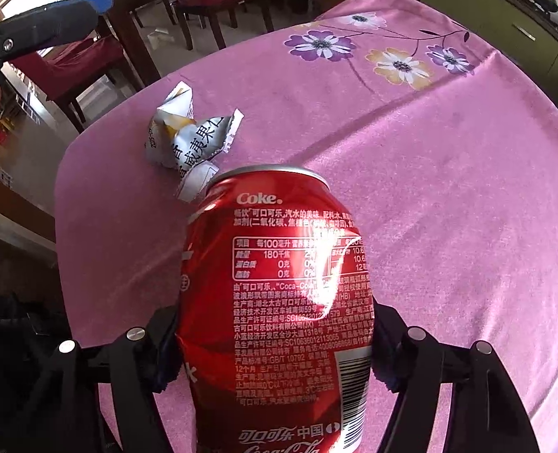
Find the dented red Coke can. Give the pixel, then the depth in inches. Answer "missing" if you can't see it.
(274, 300), 2.9 inches
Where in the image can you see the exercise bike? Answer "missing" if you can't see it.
missing
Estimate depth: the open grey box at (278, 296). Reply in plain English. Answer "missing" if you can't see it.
missing
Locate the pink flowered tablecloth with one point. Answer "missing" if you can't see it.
(481, 195)
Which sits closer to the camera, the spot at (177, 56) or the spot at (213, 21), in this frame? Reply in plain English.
The spot at (213, 21), it seems.
